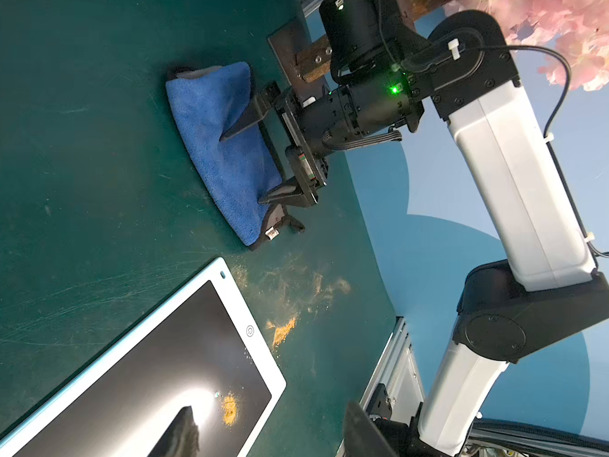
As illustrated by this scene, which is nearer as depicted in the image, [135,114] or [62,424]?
[62,424]

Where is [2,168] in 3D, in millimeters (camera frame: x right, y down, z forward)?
(-212, -40, 189)

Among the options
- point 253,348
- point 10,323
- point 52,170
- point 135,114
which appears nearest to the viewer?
point 10,323

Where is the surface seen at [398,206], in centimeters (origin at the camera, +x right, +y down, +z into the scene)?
(19.9, -4.3, 68.4)

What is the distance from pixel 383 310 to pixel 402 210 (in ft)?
0.683

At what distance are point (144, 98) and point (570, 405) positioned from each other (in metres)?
0.944

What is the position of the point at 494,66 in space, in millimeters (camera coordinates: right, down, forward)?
(147, -119, 258)

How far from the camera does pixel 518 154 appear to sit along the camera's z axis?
11.01 inches

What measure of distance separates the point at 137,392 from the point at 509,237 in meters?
0.365

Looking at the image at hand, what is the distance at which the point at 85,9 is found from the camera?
0.824ft

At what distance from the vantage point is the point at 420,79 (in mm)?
281

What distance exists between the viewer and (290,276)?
438 millimetres

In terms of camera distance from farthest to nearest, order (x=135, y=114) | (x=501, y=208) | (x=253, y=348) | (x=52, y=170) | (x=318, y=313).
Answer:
(x=318, y=313)
(x=253, y=348)
(x=501, y=208)
(x=135, y=114)
(x=52, y=170)

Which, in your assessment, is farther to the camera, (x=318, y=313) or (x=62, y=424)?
(x=318, y=313)

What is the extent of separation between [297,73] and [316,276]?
0.330 metres

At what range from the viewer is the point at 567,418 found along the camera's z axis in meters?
0.710

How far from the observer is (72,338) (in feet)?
0.687

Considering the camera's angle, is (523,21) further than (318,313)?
No

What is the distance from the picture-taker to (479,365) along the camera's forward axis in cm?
38.5

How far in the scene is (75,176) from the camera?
0.225 meters

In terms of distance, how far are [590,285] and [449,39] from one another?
238mm

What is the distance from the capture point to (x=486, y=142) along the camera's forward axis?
0.928ft

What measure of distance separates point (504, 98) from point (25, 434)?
42.0 centimetres
